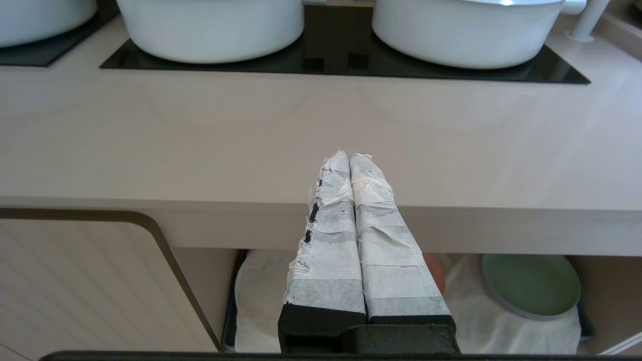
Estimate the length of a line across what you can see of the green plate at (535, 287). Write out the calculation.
Physical span ≈ 20.3 cm
Edges: (485, 286), (580, 288)
Span in pixels = √((580 − 485)² + (288 − 286)²) = 95 px
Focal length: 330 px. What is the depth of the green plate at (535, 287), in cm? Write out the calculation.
Distance = focal length × physical span ÷ span in pixels = 330 × 20.3 ÷ 95 = 70.5 cm
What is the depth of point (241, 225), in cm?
35.9
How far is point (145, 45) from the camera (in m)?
0.532
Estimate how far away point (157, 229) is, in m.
0.376
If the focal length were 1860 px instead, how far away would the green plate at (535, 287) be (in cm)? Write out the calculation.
Distance = focal length × physical span ÷ span in pixels = 1860 × 20.3 ÷ 95 = 397.5 cm
